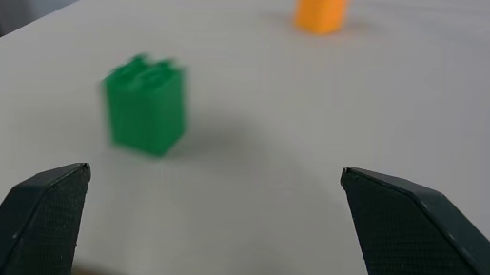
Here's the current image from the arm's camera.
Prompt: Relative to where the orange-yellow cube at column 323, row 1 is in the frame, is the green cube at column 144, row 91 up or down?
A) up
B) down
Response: B

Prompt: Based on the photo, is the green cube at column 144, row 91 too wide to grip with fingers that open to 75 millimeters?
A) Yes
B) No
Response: B

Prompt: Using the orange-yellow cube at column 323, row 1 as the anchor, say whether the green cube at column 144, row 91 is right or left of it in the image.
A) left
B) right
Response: A

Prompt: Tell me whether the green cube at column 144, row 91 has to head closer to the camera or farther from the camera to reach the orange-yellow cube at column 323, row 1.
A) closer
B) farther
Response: B

